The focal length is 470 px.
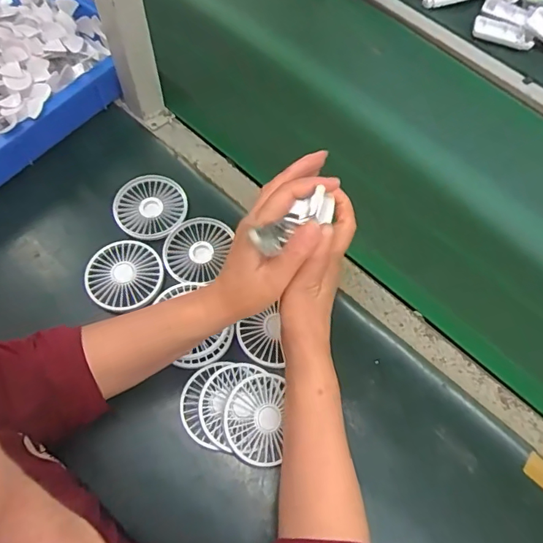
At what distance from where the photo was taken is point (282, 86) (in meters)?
0.707

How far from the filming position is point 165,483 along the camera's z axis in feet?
1.577

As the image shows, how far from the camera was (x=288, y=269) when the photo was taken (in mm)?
382

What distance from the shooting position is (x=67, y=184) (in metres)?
0.620

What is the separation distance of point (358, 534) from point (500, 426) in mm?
213

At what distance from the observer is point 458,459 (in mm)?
484

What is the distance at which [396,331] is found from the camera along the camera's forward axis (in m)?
0.537

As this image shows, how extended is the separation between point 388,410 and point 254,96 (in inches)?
18.88

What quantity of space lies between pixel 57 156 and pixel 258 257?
407 mm

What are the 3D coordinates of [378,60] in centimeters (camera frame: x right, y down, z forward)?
(16.8, -33.0, 73.5)

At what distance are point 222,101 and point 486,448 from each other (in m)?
0.566

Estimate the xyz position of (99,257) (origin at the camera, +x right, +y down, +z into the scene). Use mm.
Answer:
(-206, -17, 562)

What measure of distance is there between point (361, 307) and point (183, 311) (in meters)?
0.222

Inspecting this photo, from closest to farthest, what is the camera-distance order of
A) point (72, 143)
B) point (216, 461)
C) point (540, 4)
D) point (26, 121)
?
1. point (216, 461)
2. point (26, 121)
3. point (72, 143)
4. point (540, 4)

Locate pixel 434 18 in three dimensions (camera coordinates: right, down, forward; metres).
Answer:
(0.273, -0.423, 0.784)

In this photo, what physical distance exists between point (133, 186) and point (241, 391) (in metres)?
0.305

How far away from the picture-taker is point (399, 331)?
0.536m

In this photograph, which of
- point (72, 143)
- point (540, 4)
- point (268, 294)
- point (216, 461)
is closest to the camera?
point (268, 294)

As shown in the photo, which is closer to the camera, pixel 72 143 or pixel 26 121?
pixel 26 121

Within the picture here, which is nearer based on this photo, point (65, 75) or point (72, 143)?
point (65, 75)

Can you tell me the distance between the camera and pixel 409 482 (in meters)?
0.473

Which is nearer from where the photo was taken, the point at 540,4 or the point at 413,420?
the point at 413,420

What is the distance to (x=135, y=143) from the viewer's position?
654 millimetres
